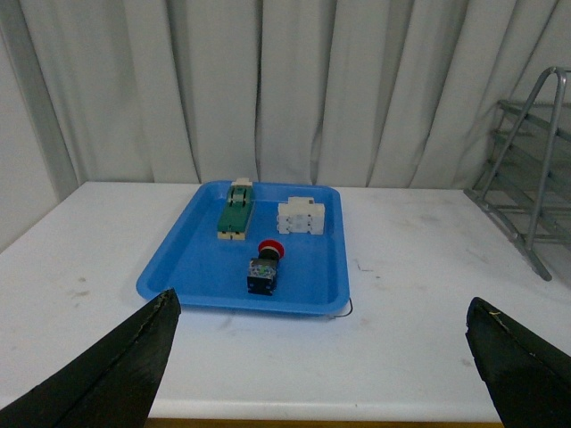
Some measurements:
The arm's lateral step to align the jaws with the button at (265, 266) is 1.3 inches to the left.
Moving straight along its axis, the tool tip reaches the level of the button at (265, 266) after 11.6 inches.
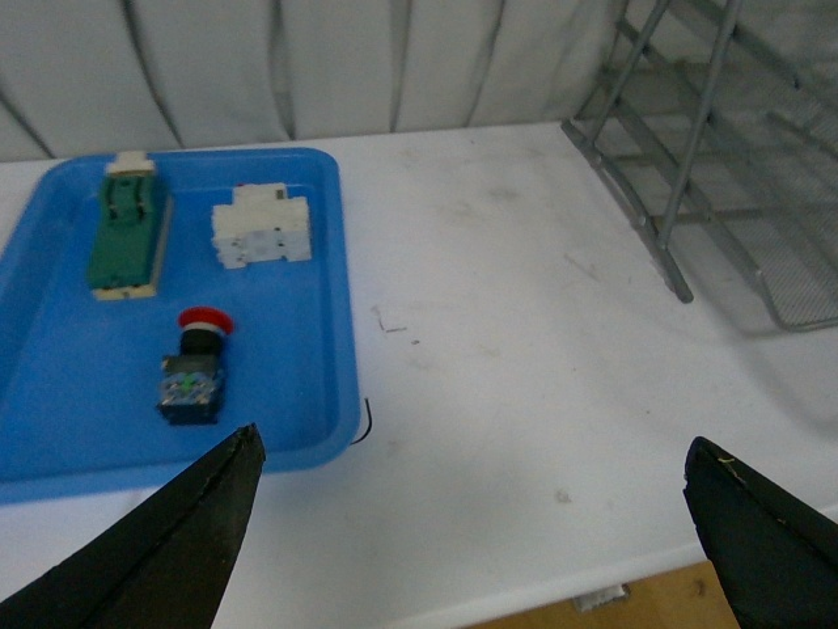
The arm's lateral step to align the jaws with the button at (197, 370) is 6.0 inches to the left.
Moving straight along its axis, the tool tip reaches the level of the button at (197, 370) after 7.9 inches.
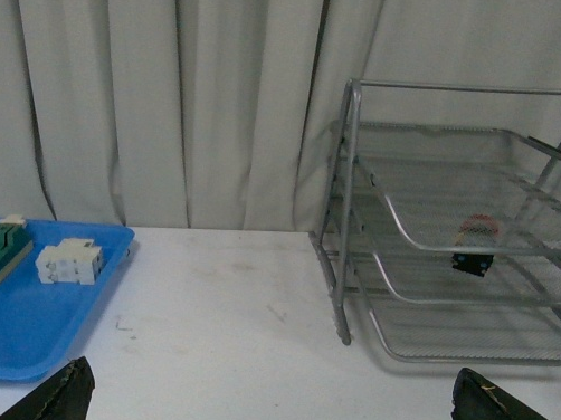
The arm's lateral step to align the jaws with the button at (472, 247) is 7.9 inches to the right.
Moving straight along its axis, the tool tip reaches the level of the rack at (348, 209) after 15.3 inches.
